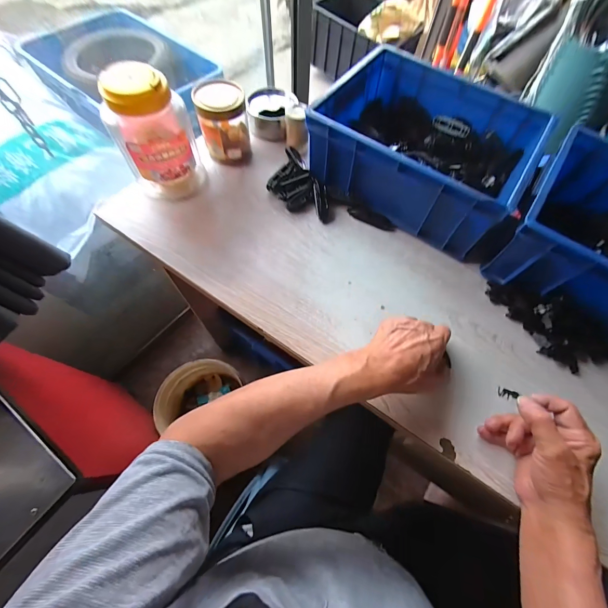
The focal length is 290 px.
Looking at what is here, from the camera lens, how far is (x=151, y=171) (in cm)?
48.6

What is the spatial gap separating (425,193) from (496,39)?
1443 millimetres

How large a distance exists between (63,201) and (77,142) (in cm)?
19.4

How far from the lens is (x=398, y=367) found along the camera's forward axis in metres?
0.324

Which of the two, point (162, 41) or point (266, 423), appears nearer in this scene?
point (266, 423)

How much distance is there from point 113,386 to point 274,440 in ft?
2.722

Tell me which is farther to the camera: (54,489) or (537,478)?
(54,489)

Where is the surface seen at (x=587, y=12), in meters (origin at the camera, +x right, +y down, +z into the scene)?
(0.979, -1.000, 0.993)

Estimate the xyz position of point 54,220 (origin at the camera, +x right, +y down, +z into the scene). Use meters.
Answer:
(-0.708, -0.238, 0.878)

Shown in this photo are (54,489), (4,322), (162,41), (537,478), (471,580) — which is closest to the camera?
(537,478)

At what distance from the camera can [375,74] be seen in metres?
0.567

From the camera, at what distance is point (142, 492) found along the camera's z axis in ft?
0.796

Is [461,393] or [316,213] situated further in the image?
[316,213]

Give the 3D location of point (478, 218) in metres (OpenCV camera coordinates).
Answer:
(0.254, -0.123, 0.416)

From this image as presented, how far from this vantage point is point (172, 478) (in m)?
0.259

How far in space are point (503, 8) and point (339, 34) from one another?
0.956 m

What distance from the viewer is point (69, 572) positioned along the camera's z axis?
18.5cm

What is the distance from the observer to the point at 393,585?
0.319 meters

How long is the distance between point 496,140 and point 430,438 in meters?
0.521

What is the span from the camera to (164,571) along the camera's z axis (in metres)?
0.210

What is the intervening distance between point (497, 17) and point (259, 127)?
135.9cm

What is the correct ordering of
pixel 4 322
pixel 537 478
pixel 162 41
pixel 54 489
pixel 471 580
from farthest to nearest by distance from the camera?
pixel 162 41, pixel 471 580, pixel 4 322, pixel 54 489, pixel 537 478

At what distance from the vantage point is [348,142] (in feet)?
1.489
